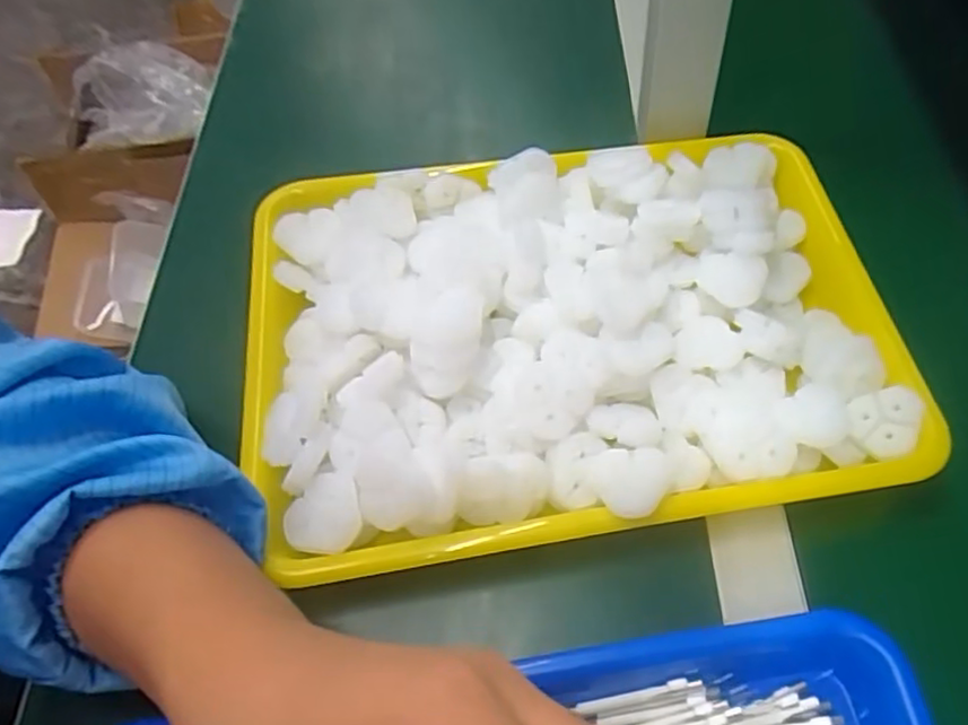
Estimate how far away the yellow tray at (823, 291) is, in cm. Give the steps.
Edges: (241, 463), (909, 348)
Physical size ≈ 35.8 cm
Size in pixels = √((909 − 241)² + (463 − 348)²) = 678 px
Focal length ≈ 720 px
Distance from the camera = focal length × physical size / size in pixels = 720 × 35.8 / 678 = 38.0 cm
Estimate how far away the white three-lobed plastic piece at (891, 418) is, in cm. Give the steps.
Edges: (847, 409), (925, 409)
Physical size ≈ 3.9 cm
Size in pixels = 925 − 847 = 78 px
Distance from the camera = focal length × physical size / size in pixels = 720 × 3.9 / 78 = 36.0 cm
